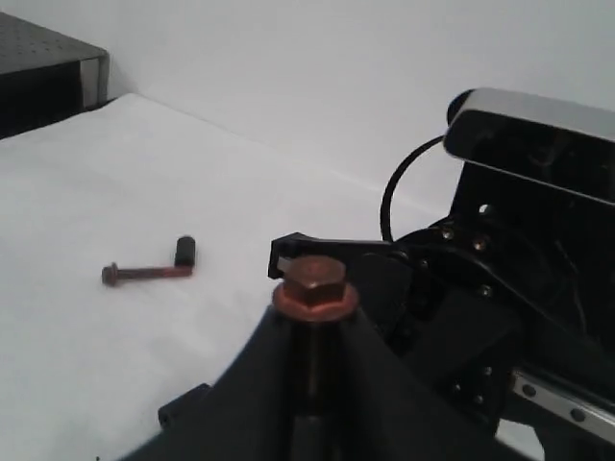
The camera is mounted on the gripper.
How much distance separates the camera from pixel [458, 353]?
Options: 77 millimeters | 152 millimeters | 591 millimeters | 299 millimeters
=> 152 millimeters
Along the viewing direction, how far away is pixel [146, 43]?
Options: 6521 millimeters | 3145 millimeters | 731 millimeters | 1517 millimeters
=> 731 millimeters
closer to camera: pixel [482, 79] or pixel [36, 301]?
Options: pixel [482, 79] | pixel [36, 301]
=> pixel [36, 301]
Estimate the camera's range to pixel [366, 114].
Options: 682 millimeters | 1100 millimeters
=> 682 millimeters
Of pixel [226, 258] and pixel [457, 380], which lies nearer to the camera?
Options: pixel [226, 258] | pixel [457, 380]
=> pixel [457, 380]
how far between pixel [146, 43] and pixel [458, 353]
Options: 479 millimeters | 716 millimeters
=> 716 millimeters
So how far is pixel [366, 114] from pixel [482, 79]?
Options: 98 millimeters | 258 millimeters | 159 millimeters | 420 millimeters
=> 159 millimeters
